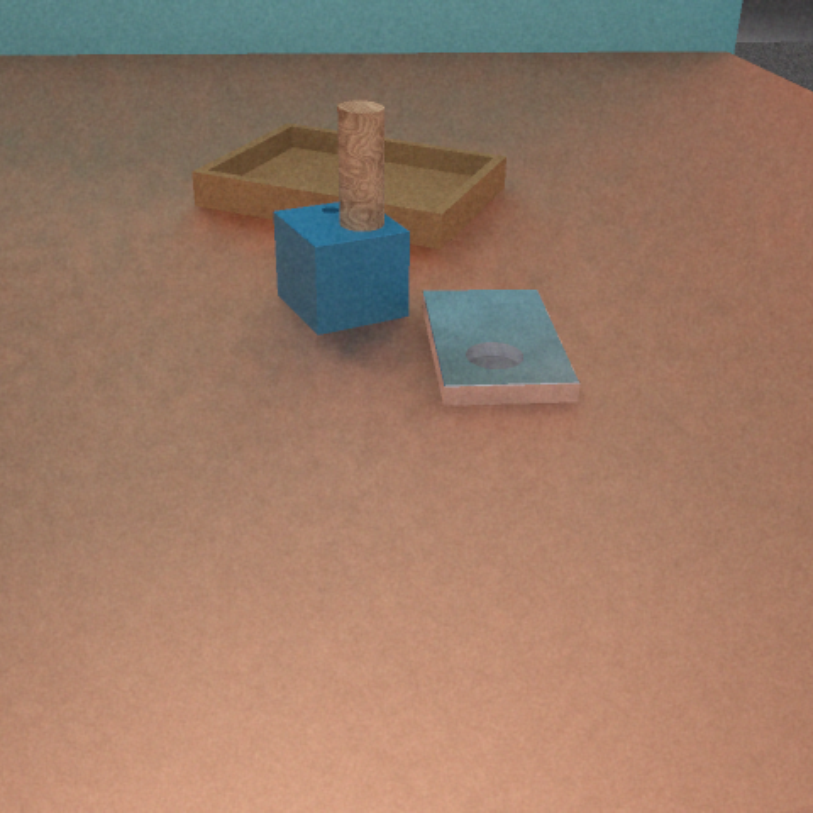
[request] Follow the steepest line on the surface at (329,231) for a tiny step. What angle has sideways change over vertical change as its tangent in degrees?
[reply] Around 90°
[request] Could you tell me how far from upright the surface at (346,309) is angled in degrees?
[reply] Around 0°
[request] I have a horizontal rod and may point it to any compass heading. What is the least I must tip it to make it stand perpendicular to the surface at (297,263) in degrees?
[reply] Around 0°
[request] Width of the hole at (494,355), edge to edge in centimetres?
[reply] Around 3.2 cm
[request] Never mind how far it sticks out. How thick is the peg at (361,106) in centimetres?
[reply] Around 2.6 cm
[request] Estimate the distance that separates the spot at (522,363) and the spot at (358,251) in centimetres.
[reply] Around 11.9 cm
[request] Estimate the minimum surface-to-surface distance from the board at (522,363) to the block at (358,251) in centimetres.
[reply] Around 1.0 cm
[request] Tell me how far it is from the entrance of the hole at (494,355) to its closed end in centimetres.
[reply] Around 0.8 cm
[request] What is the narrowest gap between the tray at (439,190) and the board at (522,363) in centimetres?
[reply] Around 9.6 cm
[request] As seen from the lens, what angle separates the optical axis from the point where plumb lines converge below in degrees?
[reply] Around 59°
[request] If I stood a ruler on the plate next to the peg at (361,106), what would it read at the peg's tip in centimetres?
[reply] Around 6.9 cm
